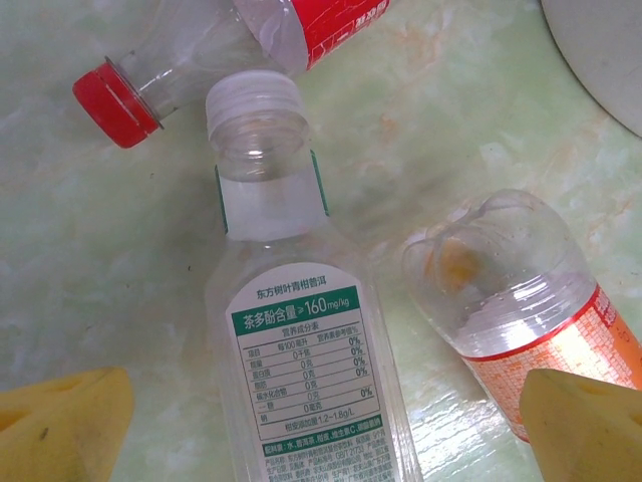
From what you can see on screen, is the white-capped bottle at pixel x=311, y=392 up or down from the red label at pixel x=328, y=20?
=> Down.
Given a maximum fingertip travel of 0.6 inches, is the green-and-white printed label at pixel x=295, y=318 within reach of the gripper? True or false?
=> False.
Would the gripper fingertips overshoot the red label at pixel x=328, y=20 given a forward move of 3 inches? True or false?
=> False.
